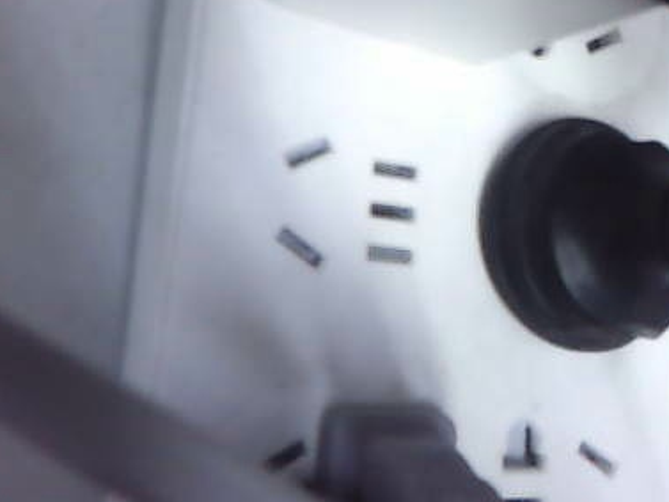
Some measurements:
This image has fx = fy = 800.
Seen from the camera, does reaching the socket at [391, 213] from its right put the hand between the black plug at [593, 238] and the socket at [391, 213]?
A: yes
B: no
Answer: A
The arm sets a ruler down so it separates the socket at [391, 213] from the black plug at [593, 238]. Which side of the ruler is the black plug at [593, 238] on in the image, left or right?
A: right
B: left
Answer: A
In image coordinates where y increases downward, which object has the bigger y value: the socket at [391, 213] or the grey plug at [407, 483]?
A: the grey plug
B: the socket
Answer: A
